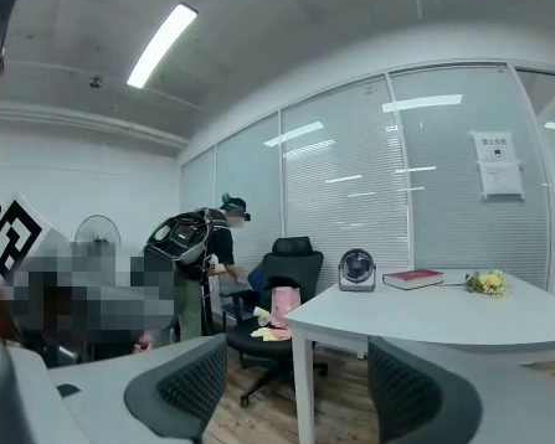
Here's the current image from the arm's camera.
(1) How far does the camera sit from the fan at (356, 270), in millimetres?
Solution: The depth is 783 mm.
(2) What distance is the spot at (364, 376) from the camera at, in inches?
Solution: That's 39.1 in.
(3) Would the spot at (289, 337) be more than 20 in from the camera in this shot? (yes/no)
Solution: yes
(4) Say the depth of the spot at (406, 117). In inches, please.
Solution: 48.1 in or so.
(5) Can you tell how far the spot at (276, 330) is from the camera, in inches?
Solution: Roughly 39.3 in from the viewpoint.
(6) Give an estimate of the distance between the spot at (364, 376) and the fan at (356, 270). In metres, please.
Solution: Looks like 0.945 m.
